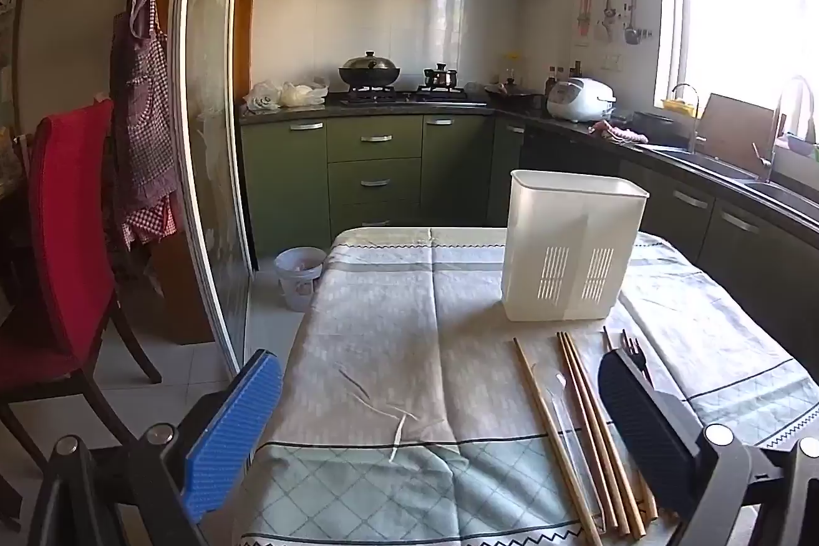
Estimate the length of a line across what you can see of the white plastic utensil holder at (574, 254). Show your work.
Actual span ≈ 16.7 cm
Edge pixels: (566, 321), (580, 174)
Span in the image = √((580 - 566)² + (321 - 174)²) = 148 px
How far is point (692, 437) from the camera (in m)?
0.061
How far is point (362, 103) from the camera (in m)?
1.789
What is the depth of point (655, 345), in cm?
38.0
